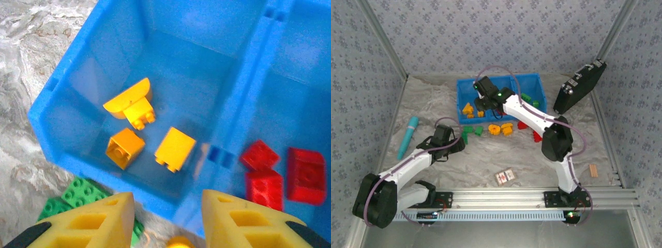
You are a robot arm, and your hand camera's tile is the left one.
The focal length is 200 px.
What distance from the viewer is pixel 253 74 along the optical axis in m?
0.162

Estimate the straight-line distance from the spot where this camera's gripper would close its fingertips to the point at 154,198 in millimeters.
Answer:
107

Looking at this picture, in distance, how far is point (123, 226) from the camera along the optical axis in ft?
0.239

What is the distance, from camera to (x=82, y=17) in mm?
316

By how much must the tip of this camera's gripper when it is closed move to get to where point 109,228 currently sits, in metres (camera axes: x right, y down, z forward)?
(-0.018, -0.004, -0.033)

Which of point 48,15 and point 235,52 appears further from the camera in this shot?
point 48,15

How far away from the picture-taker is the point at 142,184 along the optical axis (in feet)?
0.736

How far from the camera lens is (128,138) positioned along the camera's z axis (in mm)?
242

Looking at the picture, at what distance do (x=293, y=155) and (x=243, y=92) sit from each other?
0.133 m

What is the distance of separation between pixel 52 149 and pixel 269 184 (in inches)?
8.61

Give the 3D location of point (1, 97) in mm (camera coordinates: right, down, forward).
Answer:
(-236, -38, 287)

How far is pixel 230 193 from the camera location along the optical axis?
24.2cm

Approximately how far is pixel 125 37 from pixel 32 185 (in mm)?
222

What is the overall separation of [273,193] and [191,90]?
0.511 feet

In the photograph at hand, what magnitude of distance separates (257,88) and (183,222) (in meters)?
0.131

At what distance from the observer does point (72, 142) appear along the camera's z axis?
8.68 inches

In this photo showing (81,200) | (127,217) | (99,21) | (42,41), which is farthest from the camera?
(42,41)

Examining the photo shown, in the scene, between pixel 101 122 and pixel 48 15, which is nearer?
pixel 101 122

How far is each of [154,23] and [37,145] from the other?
0.235 metres

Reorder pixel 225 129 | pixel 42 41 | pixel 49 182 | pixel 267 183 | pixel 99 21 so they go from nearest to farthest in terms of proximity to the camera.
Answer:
1. pixel 225 129
2. pixel 99 21
3. pixel 267 183
4. pixel 49 182
5. pixel 42 41

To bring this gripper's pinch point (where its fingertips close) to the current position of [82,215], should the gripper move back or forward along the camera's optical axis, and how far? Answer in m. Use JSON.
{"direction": "back", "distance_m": 0.023}

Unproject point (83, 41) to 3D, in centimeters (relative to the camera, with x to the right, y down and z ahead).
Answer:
(-7.4, -7.4, 17.9)

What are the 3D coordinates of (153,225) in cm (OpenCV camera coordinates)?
(-1.5, 12.2, 24.0)

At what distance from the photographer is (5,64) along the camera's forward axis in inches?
11.82

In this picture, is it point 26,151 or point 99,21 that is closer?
point 99,21

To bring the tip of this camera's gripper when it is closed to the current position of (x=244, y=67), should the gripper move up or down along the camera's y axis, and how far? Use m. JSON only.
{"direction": "up", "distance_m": 0.081}

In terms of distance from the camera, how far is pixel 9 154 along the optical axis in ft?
0.875
